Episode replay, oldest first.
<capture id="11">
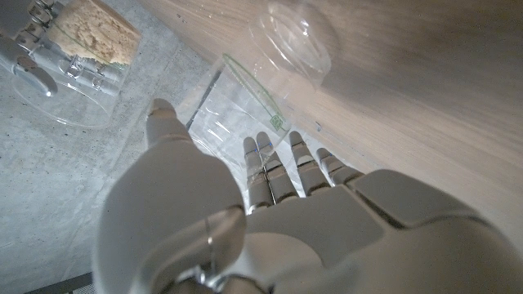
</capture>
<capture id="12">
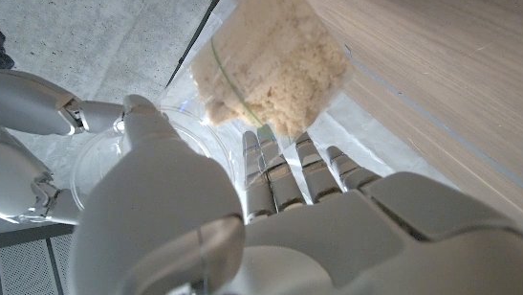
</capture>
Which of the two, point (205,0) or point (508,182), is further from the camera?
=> Point (205,0).
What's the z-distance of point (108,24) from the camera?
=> 81.2 centimeters.
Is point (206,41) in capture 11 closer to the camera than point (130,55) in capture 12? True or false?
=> True.
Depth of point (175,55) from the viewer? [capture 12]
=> 105.3 centimeters.
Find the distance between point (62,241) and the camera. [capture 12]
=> 120.6 centimeters.
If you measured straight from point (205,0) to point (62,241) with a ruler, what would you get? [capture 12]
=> 146.0 centimeters.
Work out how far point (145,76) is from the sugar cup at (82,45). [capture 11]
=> 77.3 centimeters.
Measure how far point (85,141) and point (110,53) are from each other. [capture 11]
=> 87.8 centimeters.
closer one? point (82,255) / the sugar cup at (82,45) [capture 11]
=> The sugar cup at (82,45).
